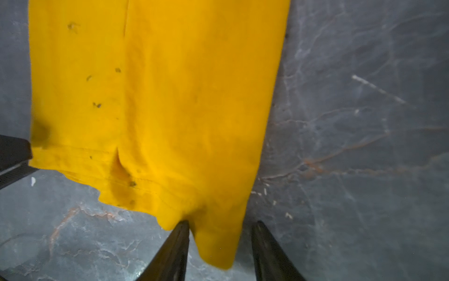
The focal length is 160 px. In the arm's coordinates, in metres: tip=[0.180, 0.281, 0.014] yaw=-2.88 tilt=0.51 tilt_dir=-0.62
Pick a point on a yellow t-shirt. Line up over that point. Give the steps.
Yellow t-shirt: at (153, 76)
Where the gripper would land: (221, 229)
Error right in the image: about -0.040 m
Error up in the image: about 0.084 m
Image right, in the arm's axes = (cos(yaw), sin(yaw)) = (cos(-2.88), sin(-2.88)) = (-0.966, -0.259)
Image up, in the arm's axes = (-sin(yaw), cos(yaw)) = (0.259, -0.966)
Move = error right * image right + error up * image up = -0.040 * (-0.966, -0.259) + 0.084 * (0.259, -0.966) = (0.060, -0.071) m
Target = tip + move = (0.180, 0.281) + (0.060, -0.071) = (0.240, 0.210) m
Distance to move = sqrt(0.060^2 + (-0.071)^2) = 0.093 m
Lined up before moving (within 0.02 m)? 0.093 >= 0.02, so no
